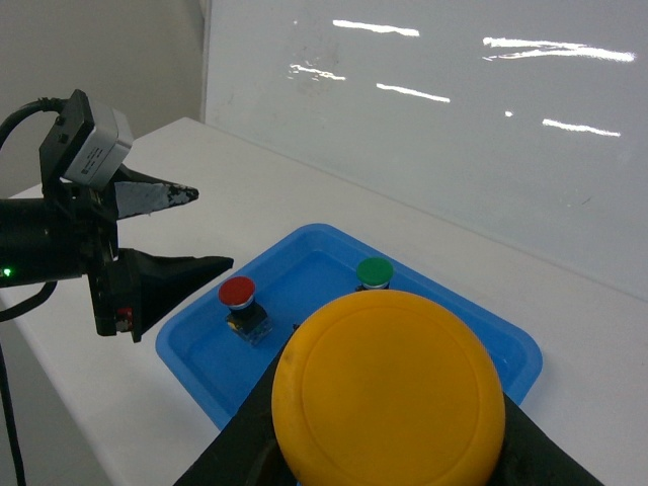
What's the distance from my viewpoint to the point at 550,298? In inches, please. About 18 inches
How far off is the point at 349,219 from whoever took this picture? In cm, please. About 60 centimeters
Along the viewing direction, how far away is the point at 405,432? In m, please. About 0.06 meters
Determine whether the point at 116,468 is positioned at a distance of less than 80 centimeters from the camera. Yes
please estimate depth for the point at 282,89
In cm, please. About 74 centimeters
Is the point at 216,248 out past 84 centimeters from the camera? No
